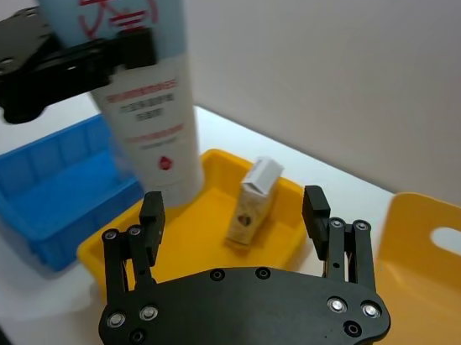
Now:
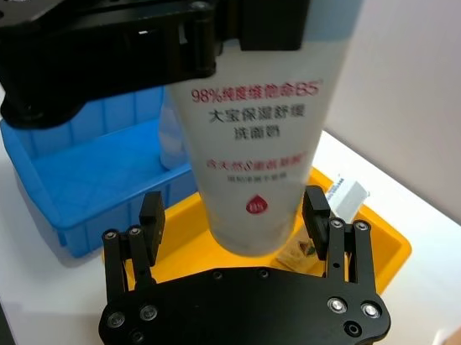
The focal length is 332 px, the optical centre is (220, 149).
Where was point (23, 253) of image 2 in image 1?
[8, 277]
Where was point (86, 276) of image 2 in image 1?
[69, 283]
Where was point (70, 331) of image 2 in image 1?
[62, 327]
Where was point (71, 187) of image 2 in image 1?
[42, 216]
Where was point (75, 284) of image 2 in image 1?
[59, 291]
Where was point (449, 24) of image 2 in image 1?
[321, 31]
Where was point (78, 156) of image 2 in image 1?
[43, 190]
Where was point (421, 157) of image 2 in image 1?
[331, 136]
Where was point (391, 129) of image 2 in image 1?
[304, 118]
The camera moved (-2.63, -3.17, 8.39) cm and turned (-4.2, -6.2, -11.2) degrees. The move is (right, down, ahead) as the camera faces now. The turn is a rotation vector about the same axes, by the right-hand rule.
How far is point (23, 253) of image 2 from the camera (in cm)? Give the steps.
Same point in image 1: (8, 277)
Lens distortion: small
With the camera's turn undone = (8, 277) rotated by (4.2, 6.2, 11.2) degrees = (42, 207)
Shift in y = 207 - 253 = -46 px
Pixels from centre = 207 - 149 = 58 px
Depth = (focal length · move down - pixels from centre · move ahead) / shift = (332 · (-3.17) - 58 · 8.39) / (-46) = (-1052.44 - 486.62) / (-46) = -1539.06 / (-46) = 33.5 cm
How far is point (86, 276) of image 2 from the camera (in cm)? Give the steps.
Same point in image 1: (69, 283)
Lens distortion: small
With the camera's turn undone = (69, 283) rotated by (4.2, 6.2, 11.2) degrees = (94, 224)
Shift in y = 224 - 276 = -52 px
Pixels from centre = 224 - 149 = 75 px
Depth = (focal length · move down - pixels from centre · move ahead) / shift = (332 · (-3.17) - 75 · 8.39) / (-52) = (-1052.44 - 629.25) / (-52) = -1681.69 / (-52) = 32.3 cm
